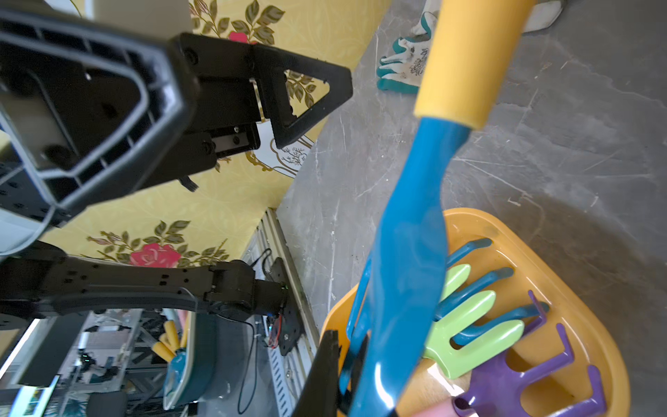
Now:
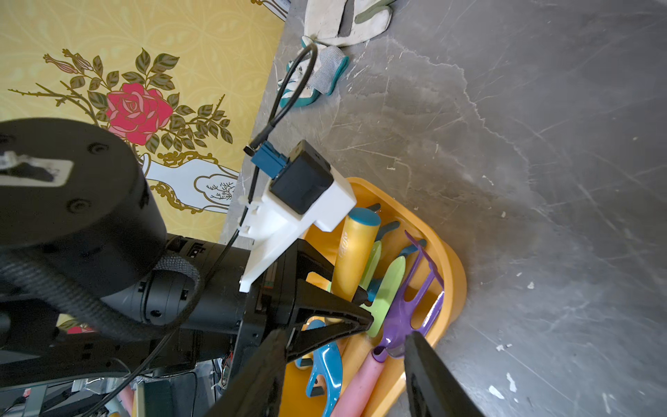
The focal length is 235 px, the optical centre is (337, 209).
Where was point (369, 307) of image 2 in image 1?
[455, 350]
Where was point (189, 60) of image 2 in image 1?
[293, 17]
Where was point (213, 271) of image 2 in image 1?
moved
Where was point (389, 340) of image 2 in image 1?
[475, 398]
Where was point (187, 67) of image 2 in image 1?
[290, 23]
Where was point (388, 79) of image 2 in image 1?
[537, 91]
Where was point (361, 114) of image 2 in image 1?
[485, 125]
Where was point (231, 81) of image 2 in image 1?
[327, 45]
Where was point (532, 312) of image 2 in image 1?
out of view
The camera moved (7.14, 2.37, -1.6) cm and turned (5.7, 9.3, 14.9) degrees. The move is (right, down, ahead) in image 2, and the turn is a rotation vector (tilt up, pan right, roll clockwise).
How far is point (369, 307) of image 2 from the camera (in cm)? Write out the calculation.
Match in image 1: (455, 350)
Lens distortion: small, but non-square pixels can throw off triangulation
Estimated depth ≈ 24.0 cm
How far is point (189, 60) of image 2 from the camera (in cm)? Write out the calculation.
Match in image 1: (293, 17)
Lens distortion: small, but non-square pixels can throw off triangulation
Estimated depth ≈ 57.4 cm
